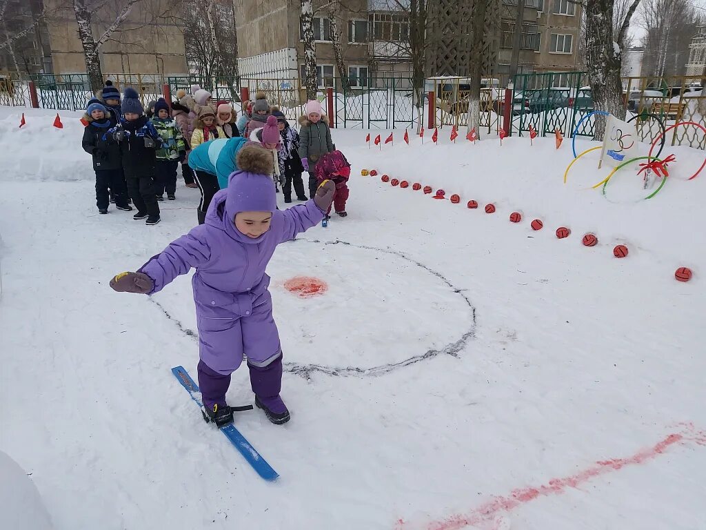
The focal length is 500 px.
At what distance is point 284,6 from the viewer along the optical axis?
925 inches

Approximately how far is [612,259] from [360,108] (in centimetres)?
1477

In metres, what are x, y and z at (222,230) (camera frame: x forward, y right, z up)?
(2.35, -0.61, 0.16)

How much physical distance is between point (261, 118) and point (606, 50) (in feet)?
18.2

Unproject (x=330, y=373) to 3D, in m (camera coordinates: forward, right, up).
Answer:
(3.31, -0.15, -0.71)

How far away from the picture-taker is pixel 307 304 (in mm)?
4309

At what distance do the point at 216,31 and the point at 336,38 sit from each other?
377 inches

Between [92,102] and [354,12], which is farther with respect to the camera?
[354,12]

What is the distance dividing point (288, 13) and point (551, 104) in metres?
16.7

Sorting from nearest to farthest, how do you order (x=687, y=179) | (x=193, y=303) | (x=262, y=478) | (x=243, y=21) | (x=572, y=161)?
(x=262, y=478) → (x=193, y=303) → (x=687, y=179) → (x=572, y=161) → (x=243, y=21)

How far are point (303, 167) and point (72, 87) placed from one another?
13625 millimetres

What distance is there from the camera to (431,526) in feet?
7.09

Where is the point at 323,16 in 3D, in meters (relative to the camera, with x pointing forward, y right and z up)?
(24.03, -1.41, 11.93)

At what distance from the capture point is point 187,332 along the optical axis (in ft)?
12.4

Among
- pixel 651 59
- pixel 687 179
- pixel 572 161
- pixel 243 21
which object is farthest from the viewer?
pixel 651 59

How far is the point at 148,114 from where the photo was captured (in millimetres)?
7996

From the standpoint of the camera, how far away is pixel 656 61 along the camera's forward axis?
45.0 metres

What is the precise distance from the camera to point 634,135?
244 inches

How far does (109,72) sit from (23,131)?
22482mm

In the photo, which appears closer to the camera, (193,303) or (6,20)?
(193,303)

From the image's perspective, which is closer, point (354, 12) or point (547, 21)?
point (354, 12)

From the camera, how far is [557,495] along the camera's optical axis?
233cm

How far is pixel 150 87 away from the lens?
2695 cm
